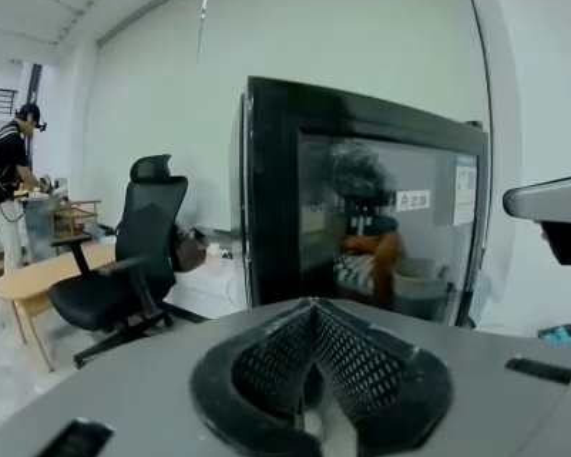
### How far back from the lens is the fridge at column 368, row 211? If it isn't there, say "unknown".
19.6 cm

